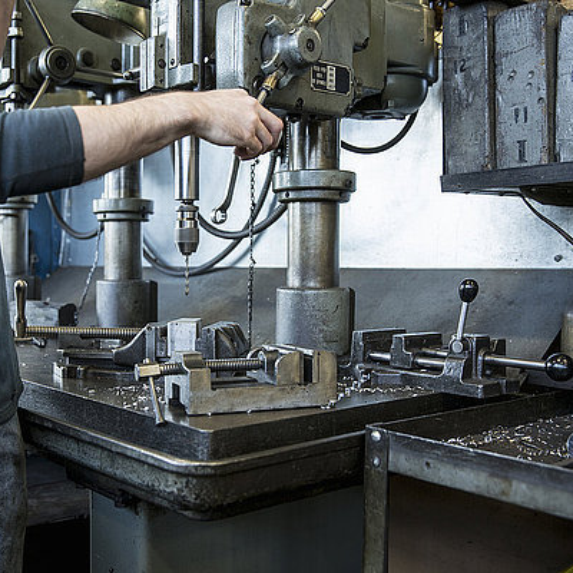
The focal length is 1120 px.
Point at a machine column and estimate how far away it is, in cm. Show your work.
Location: (122, 247)
Endpoints: (119, 89), (125, 324)
Apparent span = √((125 - 119)² + (324 - 89)²) = 235 px
Real span ≈ 51.0 cm
Distance from the camera = focal length × real span / apparent span = 1120 × 51.0 / 235 = 243.1 cm
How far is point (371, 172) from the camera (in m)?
2.422
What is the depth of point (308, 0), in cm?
181.9
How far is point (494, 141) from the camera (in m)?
1.947
